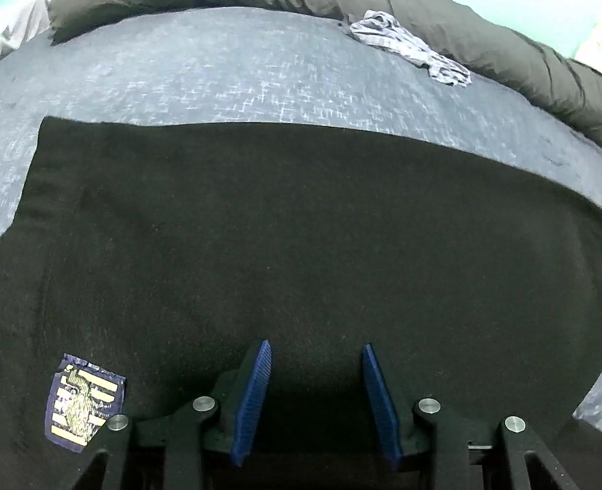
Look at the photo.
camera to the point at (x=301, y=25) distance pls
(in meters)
Approx. 0.451 m
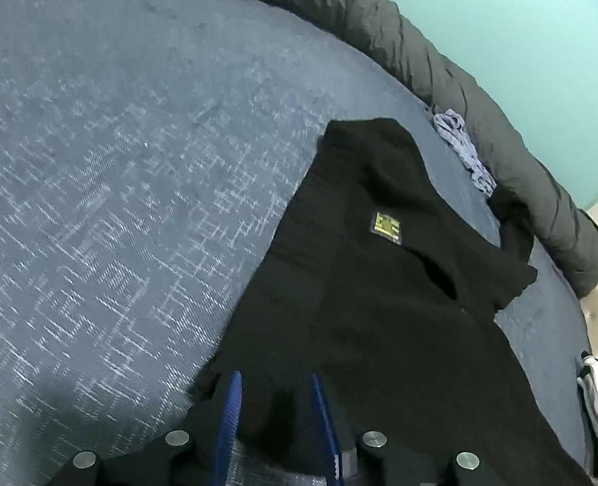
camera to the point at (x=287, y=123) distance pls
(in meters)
Approx. 0.316 m
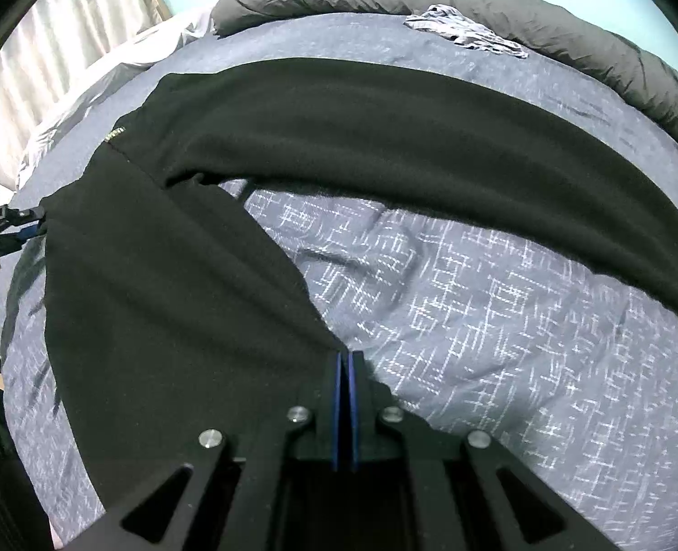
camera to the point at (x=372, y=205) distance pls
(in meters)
Approx. 0.173 m
